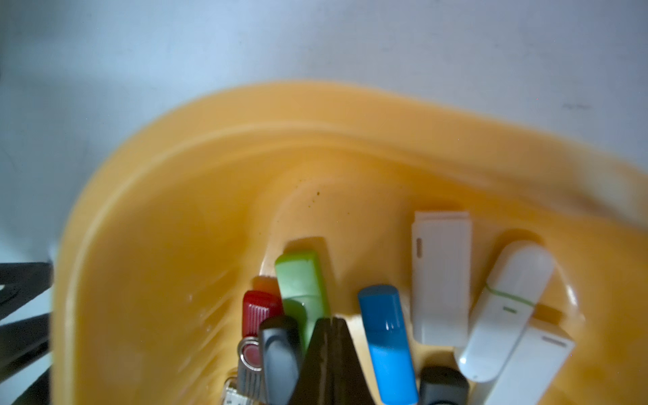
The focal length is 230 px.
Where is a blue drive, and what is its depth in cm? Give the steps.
Location: (385, 340)
Edge pixels: (369, 349), (408, 342)
Span in the image = sqrt((408 - 369)**2 + (349 - 342)**2) = 40 px
Physical span ~ 1.6 cm
Depth = focal length * physical span / span in the image = 230 * 1.6 / 40 = 9.2 cm
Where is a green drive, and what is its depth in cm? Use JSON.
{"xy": [303, 280], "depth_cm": 9.8}
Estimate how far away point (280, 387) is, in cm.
9.9
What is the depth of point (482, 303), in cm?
9.1
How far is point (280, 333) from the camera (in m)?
0.096
